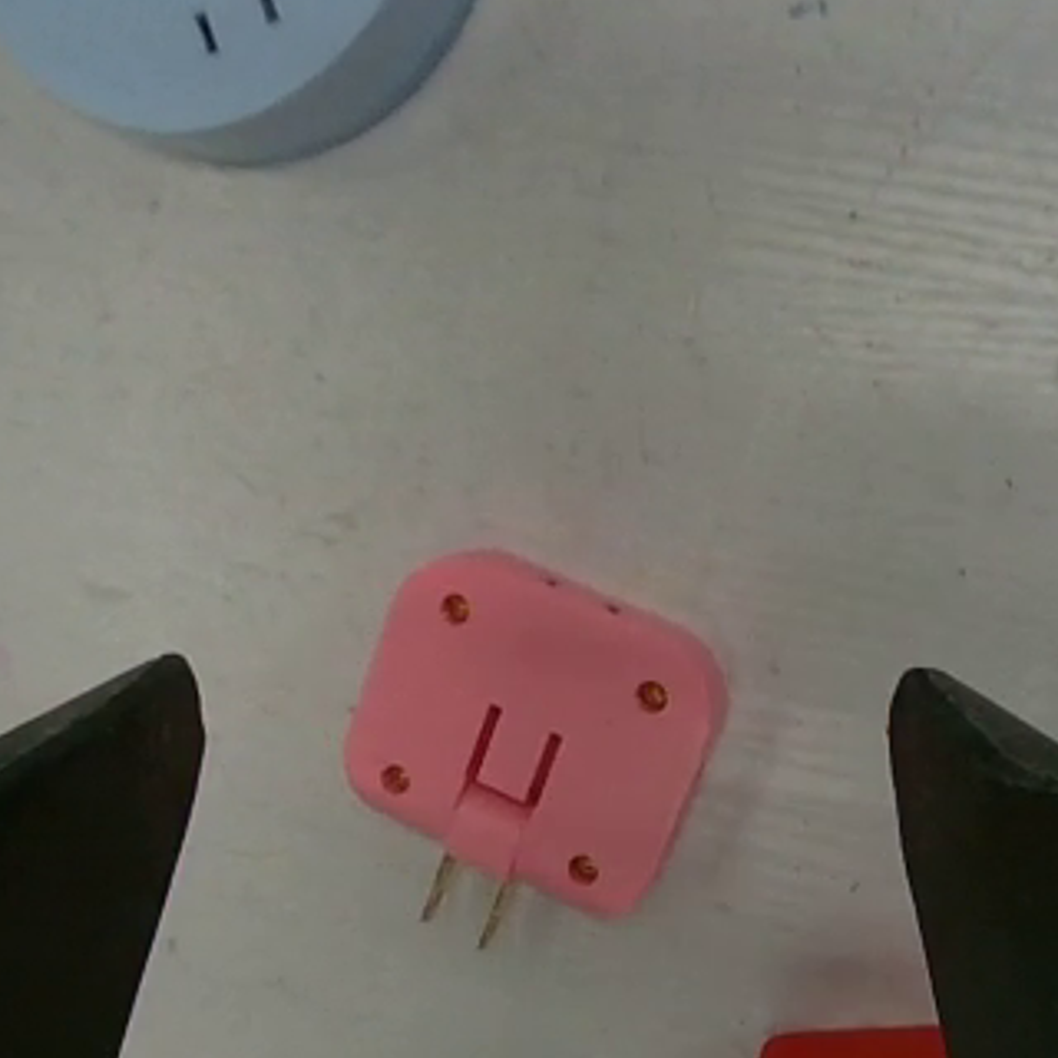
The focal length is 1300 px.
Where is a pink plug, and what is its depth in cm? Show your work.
Pixel: (540, 719)
Opposite edges: (361, 695), (675, 827)
Size in the image = √((675 − 361)² + (827 − 695)²) = 341 px
True size ≈ 6.5 cm
Depth = focal length × true size ÷ size in the image = 1300 × 6.5 ÷ 341 = 24.8 cm
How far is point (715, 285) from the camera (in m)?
0.24
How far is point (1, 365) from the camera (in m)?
0.28
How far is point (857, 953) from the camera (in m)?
0.24
